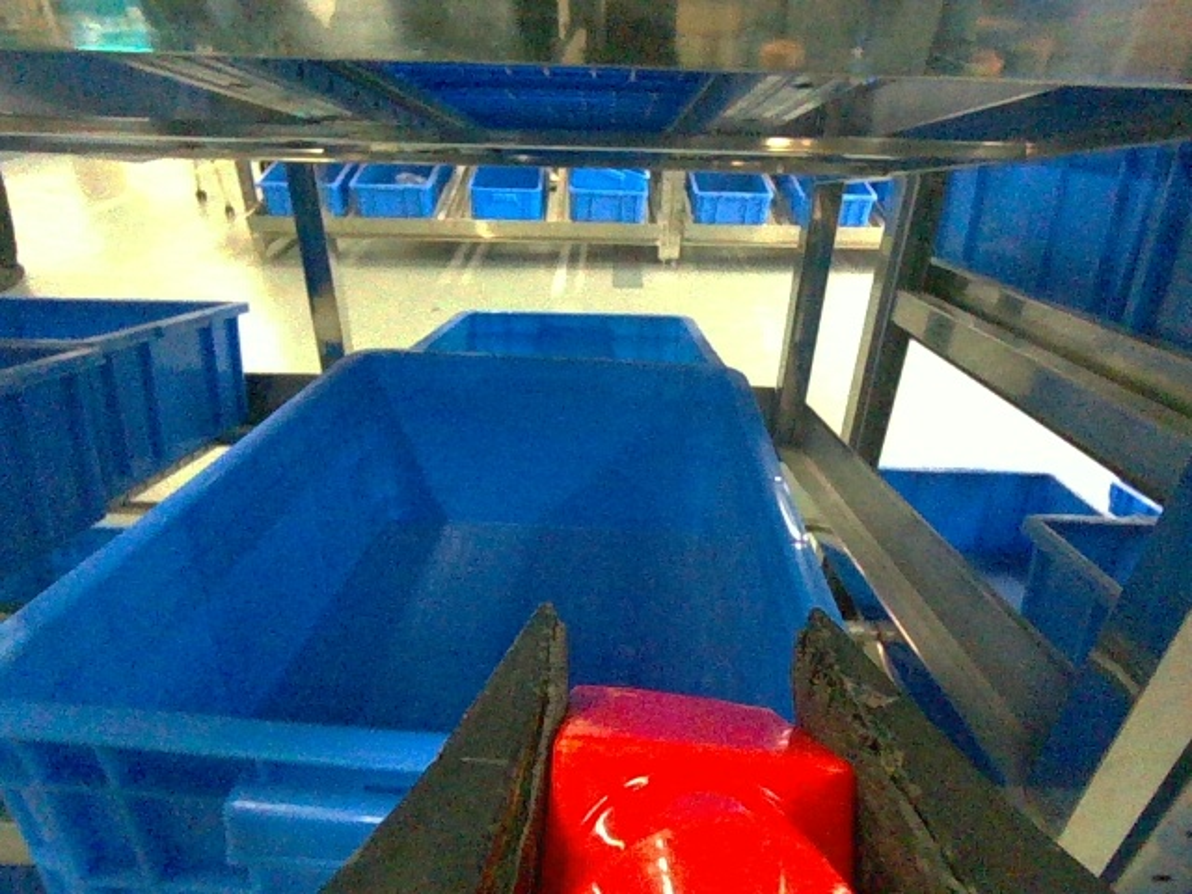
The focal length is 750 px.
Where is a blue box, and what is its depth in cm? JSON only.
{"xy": [598, 336], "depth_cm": 107.6}
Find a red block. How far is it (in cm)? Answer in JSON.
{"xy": [680, 792], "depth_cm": 7.2}
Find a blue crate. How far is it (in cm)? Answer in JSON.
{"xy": [392, 541], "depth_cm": 65.4}
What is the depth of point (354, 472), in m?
0.600
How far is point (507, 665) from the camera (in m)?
0.081
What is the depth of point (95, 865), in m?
0.274
